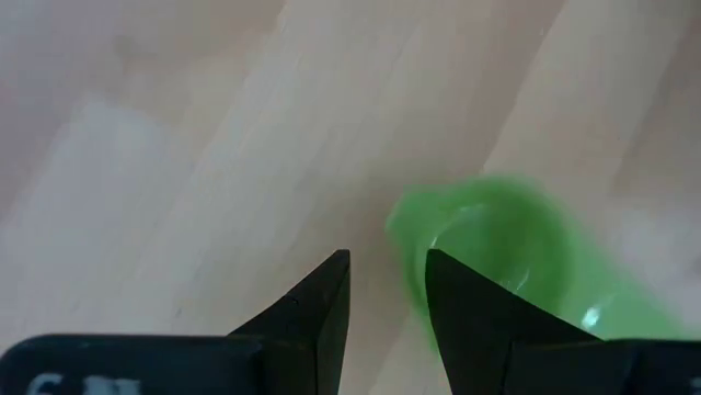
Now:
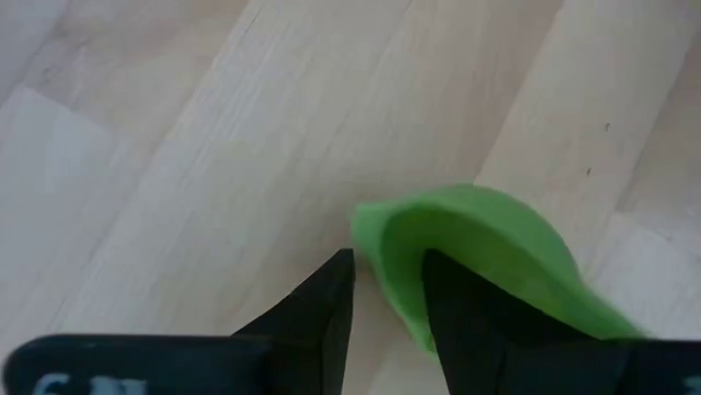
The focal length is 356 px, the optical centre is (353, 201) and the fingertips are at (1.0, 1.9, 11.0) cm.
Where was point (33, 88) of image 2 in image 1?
[96, 92]
